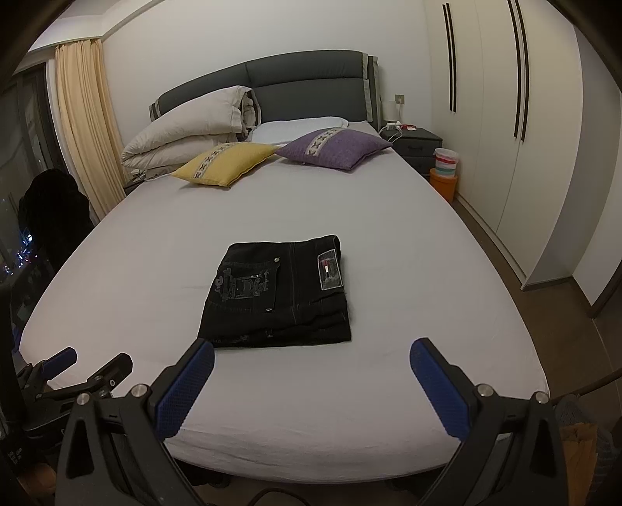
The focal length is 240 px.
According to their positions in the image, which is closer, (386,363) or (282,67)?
(386,363)

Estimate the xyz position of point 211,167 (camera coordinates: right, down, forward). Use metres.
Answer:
(-0.467, -0.485, 1.001)

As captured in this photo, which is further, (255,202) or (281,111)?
(281,111)

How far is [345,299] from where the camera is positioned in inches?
15.61

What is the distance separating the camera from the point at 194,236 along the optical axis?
0.70 meters

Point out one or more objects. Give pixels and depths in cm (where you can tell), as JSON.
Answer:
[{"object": "nightstand", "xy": [411, 146], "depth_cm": 168.9}, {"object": "bed", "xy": [427, 253], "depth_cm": 51.2}, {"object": "dark chair", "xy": [54, 210]}, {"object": "curtain", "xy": [83, 124]}]

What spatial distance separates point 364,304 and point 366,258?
0.427ft

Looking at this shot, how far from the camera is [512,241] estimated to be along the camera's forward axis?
3.483ft

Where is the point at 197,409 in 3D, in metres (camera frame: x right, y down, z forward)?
(-0.178, 0.221, 0.303)

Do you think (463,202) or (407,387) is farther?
(463,202)

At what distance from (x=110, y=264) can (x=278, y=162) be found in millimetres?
940

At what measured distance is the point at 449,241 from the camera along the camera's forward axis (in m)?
0.54

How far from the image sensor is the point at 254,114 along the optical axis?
5.556 ft

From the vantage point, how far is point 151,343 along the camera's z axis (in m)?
0.40

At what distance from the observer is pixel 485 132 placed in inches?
44.09

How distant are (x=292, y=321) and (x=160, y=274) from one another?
1.420 feet

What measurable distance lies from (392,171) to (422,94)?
1.71 meters

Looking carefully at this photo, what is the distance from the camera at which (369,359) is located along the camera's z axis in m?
0.35
